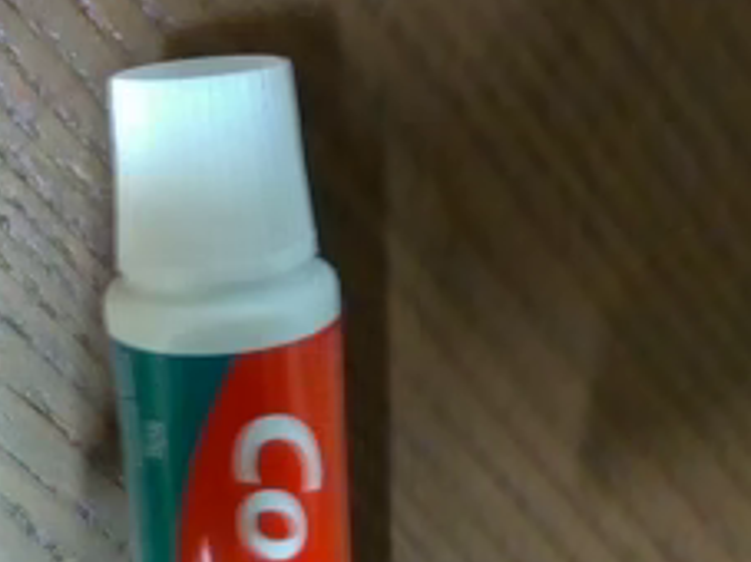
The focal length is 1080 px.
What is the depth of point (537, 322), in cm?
11.5
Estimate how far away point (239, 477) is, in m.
0.10
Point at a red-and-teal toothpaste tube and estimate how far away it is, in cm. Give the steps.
Position in the image: (226, 289)
Opposite edges: (138, 536), (346, 522)
Size in the image = √((346 − 138)² + (536 − 522)²) = 208 px
Physical size ≈ 2.0 cm
Depth = focal length × physical size / size in the image = 1080 × 2.0 / 208 = 10.4 cm
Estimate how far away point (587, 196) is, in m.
0.11
